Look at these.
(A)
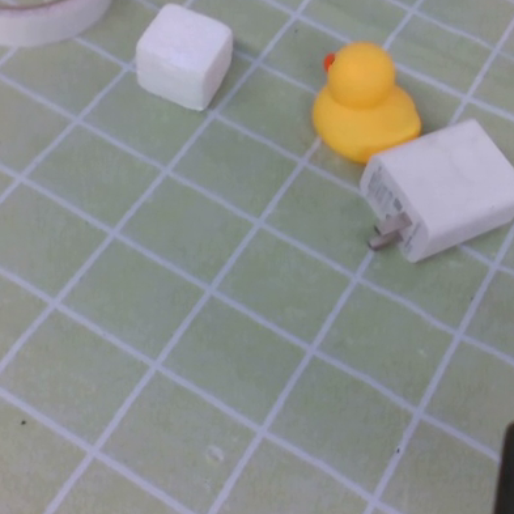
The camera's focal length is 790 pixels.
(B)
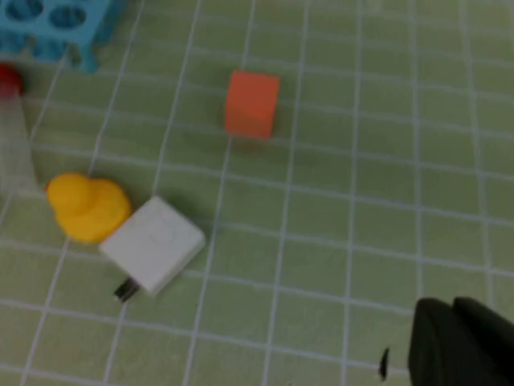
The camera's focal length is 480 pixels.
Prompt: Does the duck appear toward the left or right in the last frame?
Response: left

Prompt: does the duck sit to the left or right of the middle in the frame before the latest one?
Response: right

